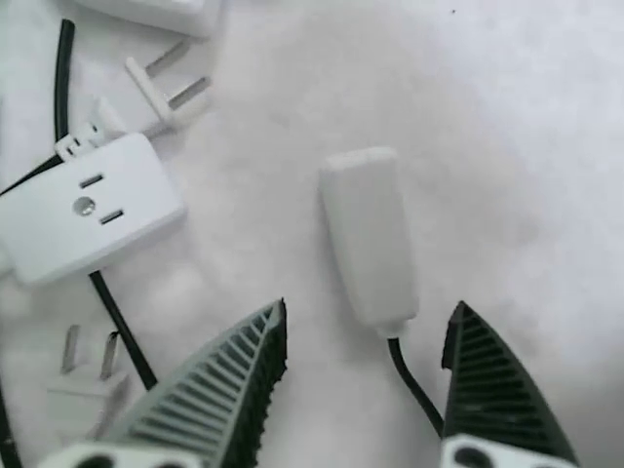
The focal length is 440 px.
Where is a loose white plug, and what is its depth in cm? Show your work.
Position in the image: (364, 228)
Edges: (354, 151), (385, 338)
Size in pixels = sqrt((385 - 354)^2 + (338 - 151)^2) = 190 px
Physical size: about 6.7 cm
Depth = focal length * physical size / size in pixels = 440 * 6.7 / 190 = 15.5 cm
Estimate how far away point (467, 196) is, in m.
0.155
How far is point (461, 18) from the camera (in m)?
0.153
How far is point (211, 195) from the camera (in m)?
0.163
